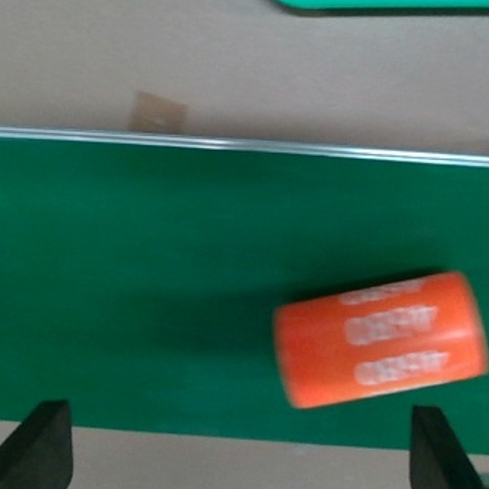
1. Before the grasp: does the orange cylinder fit within a 20 millimetres grip aperture? Answer yes or no.
No.
2. Next: overall length of the orange cylinder. Use millimeters. Reply in plain English.
The length of the orange cylinder is about 86 millimetres.
